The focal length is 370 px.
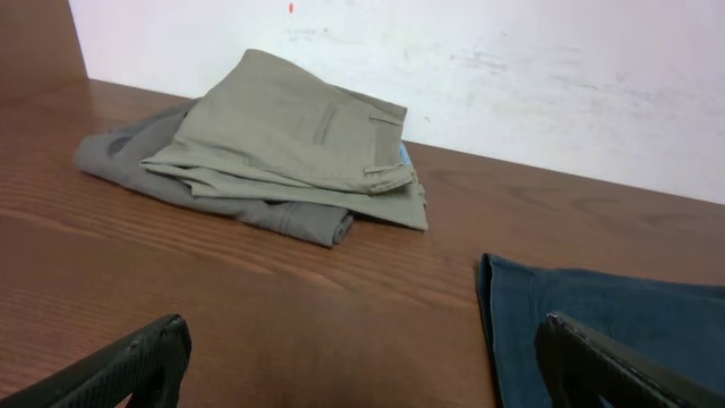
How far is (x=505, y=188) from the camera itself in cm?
52.0

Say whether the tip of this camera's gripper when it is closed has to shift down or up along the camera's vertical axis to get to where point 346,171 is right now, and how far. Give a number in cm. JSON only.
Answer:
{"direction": "up", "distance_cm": 7.0}

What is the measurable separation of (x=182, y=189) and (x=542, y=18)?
0.491 metres

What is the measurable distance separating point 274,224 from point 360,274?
0.096 m

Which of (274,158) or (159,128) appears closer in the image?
(274,158)

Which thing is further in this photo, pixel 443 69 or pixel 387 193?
pixel 443 69

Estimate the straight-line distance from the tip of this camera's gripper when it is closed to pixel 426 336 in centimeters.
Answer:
21.3

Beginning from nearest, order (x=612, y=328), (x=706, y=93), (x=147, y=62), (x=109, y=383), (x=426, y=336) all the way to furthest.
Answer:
(x=109, y=383), (x=426, y=336), (x=612, y=328), (x=706, y=93), (x=147, y=62)

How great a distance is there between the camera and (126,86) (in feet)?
2.007

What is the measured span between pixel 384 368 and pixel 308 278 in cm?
10.2

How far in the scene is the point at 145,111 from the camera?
1.784 ft

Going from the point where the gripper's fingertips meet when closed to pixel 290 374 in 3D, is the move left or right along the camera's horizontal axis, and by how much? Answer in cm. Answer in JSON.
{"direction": "left", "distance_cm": 4.9}

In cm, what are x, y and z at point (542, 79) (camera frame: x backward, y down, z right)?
(-52.6, -18.0, 25.5)

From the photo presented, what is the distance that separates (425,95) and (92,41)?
1.741 ft

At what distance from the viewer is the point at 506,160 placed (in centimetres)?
59.9

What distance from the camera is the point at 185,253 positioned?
32.3 centimetres

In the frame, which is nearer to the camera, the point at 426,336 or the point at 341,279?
the point at 426,336

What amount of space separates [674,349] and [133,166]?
0.518m

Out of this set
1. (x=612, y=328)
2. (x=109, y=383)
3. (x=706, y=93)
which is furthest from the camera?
(x=706, y=93)

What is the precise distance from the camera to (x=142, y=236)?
0.331 meters

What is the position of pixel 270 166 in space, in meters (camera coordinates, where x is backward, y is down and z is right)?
(-0.377, -0.040, -0.097)

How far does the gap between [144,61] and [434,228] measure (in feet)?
1.735

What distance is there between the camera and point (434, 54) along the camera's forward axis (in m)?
0.526

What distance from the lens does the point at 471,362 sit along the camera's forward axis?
276 mm

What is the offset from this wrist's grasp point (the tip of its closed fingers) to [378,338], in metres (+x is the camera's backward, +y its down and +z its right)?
(-0.186, 0.068, 0.012)

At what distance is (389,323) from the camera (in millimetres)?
294

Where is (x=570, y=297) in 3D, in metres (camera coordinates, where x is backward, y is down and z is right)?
(-0.343, 0.087, 0.192)
